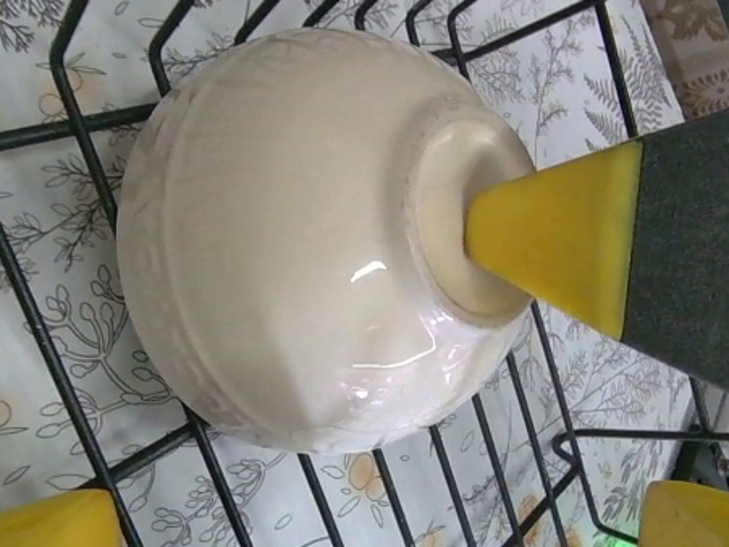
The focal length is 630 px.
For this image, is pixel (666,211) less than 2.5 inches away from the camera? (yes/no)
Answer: No
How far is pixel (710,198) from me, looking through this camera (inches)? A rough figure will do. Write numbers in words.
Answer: Four inches
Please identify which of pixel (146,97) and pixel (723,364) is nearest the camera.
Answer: Pixel (723,364)
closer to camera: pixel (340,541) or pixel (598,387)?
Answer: Pixel (340,541)
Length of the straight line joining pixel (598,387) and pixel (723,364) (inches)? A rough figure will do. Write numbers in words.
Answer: Ten inches
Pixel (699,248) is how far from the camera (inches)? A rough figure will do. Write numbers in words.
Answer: Four inches
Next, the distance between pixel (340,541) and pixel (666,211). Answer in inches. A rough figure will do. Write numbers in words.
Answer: Six inches
